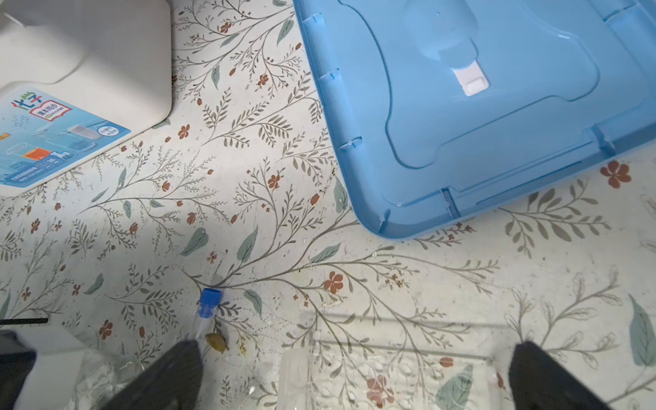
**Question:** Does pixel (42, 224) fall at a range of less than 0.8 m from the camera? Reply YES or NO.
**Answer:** YES

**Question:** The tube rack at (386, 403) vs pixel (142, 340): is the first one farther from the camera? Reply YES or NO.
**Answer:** NO

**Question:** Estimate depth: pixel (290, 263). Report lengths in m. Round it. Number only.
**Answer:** 0.28

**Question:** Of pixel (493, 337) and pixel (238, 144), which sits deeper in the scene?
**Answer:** pixel (238, 144)

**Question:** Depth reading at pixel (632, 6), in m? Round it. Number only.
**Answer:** 0.20

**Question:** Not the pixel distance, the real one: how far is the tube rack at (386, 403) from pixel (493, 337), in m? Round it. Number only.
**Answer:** 0.08

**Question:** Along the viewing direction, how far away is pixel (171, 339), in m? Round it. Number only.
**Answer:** 0.31

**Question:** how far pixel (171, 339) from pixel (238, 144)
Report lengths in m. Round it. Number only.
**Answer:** 0.18

